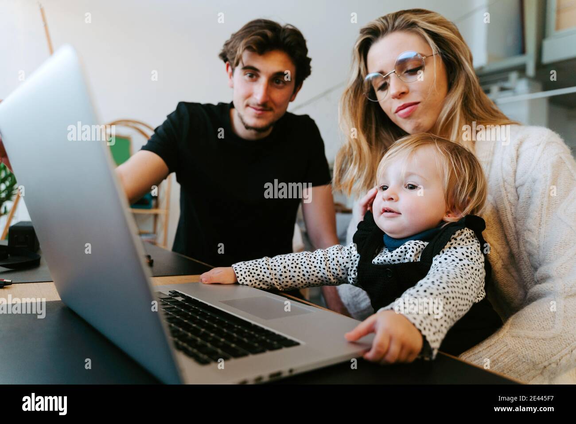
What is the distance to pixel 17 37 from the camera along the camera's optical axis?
283 centimetres

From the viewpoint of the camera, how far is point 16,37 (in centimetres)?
282

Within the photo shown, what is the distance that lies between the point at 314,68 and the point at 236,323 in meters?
3.57

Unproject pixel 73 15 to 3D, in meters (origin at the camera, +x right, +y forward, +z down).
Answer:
(-1.56, 2.95, -1.43)

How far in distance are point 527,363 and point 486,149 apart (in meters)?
0.51

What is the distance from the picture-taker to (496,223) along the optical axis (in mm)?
901

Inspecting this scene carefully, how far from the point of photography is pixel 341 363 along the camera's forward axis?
0.43m

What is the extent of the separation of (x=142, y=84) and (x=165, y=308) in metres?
3.10

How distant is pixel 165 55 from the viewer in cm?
330

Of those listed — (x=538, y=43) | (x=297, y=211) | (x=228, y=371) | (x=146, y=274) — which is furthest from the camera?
(x=538, y=43)

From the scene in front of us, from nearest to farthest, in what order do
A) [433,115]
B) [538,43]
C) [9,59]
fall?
[433,115]
[9,59]
[538,43]

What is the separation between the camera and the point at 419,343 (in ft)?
1.45

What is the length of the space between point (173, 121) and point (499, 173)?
1053 millimetres

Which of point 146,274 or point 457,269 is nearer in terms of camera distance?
point 146,274

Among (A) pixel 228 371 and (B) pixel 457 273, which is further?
(B) pixel 457 273

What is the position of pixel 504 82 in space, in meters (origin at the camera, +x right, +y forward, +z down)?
(1.83, 3.42, -1.09)

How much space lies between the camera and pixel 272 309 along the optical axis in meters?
0.62

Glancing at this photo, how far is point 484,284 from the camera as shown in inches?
29.5

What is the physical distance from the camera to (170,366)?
336 mm

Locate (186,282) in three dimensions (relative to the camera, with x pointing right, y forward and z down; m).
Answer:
(-0.20, 0.81, 0.14)

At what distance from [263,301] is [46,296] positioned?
0.38 metres

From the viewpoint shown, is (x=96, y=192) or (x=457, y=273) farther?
(x=457, y=273)

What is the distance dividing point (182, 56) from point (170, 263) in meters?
2.80
